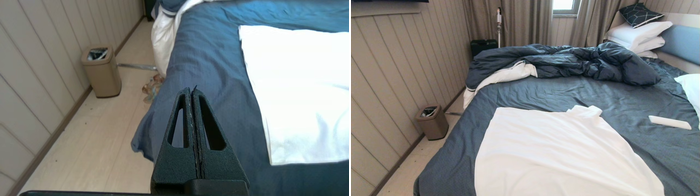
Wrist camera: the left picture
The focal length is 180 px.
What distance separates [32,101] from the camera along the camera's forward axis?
1012 mm

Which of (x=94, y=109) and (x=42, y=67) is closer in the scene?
(x=42, y=67)

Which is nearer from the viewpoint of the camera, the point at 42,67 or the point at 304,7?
the point at 304,7

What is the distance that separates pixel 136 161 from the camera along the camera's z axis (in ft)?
3.655

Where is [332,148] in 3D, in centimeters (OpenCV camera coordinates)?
(28.9, 8.7, 32.1)

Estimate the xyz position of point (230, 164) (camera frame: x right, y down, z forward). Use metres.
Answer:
(0.024, 0.028, 0.076)

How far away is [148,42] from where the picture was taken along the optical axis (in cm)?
218.0

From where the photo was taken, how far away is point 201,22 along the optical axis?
0.599 m

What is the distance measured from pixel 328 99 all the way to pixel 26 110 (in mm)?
1299

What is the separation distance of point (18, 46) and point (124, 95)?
757 millimetres

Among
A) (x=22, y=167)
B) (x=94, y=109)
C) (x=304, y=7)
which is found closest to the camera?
(x=304, y=7)

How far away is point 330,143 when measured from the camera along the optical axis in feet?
1.060

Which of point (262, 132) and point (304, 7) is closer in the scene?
point (262, 132)

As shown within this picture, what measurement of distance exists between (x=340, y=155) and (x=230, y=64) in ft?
0.888

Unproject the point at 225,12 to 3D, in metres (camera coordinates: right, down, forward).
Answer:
(0.188, -0.327, 0.652)

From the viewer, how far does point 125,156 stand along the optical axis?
1.134 m

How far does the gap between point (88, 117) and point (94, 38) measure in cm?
77.2

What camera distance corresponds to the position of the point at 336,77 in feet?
1.263

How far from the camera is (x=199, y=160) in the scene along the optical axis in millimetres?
78

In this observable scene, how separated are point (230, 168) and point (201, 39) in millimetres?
491

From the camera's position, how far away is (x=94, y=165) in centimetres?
110.0

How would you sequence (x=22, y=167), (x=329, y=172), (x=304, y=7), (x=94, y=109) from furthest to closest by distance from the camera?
(x=94, y=109)
(x=22, y=167)
(x=304, y=7)
(x=329, y=172)

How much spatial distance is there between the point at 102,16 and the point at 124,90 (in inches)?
30.32
